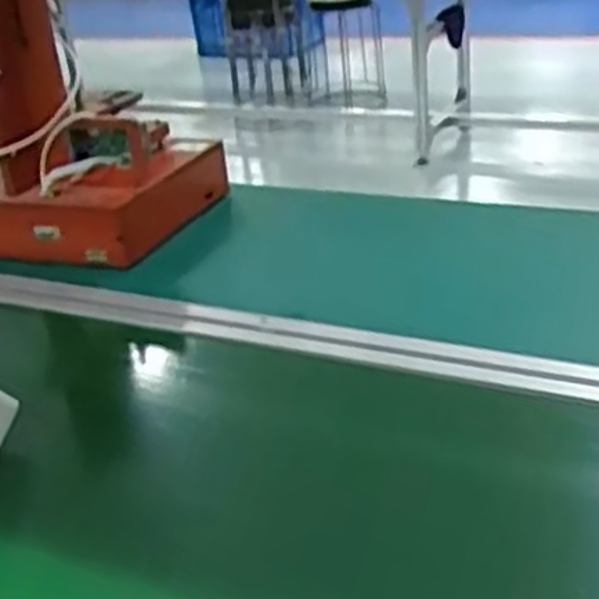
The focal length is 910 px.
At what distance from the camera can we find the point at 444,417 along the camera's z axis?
3.875 feet

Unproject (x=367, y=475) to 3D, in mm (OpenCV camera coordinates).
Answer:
(83, 215, 1104)

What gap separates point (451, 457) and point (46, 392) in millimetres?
526

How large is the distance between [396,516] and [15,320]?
0.514 meters

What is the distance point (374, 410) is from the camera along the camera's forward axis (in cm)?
111.4

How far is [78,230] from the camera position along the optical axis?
0.918m

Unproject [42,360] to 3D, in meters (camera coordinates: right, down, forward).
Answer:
(-0.292, 0.069, 1.030)

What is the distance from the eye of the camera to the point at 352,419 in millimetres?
1112

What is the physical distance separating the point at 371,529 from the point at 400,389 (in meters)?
0.175

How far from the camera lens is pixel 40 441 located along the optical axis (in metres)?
1.010

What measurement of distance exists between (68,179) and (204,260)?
0.580 feet

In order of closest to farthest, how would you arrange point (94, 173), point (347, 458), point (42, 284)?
point (94, 173)
point (42, 284)
point (347, 458)

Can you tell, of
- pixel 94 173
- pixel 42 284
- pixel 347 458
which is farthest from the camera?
pixel 347 458

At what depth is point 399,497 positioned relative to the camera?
1.129m

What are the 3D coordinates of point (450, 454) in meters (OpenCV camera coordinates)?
(0.199, 0.204, 1.189)

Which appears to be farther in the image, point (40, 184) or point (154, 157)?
point (154, 157)

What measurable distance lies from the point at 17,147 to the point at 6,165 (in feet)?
0.098

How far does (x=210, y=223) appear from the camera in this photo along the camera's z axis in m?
1.011

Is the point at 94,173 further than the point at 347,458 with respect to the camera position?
No

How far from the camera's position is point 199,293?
1.008m

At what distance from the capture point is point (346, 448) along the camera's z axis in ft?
3.626

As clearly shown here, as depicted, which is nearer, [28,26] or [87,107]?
[28,26]
